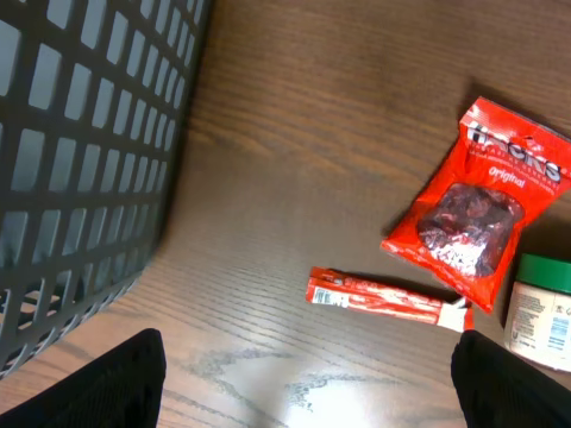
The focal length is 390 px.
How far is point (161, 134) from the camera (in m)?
0.30
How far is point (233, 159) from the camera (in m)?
0.37
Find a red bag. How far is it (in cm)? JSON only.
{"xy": [513, 164], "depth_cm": 32.2}
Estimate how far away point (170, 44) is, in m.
0.28
